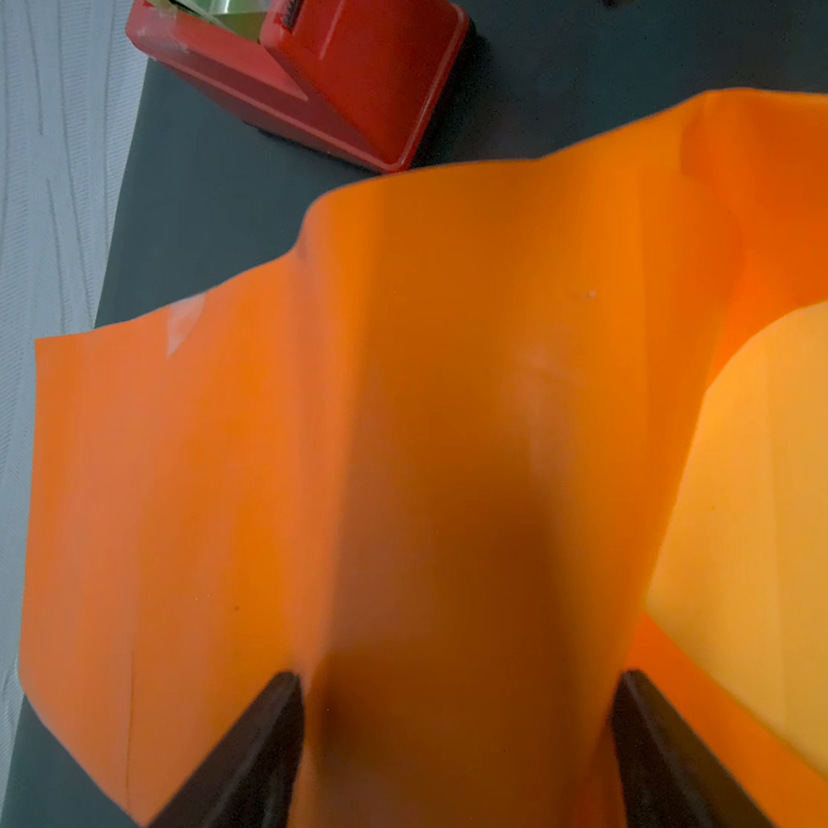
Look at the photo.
To line the gripper up with the red tape dispenser at (339,81), it should move 40mm to the left and 107mm up.
Moving straight along its axis, the tool tip reaches the level of the red tape dispenser at (339,81) after 135mm.
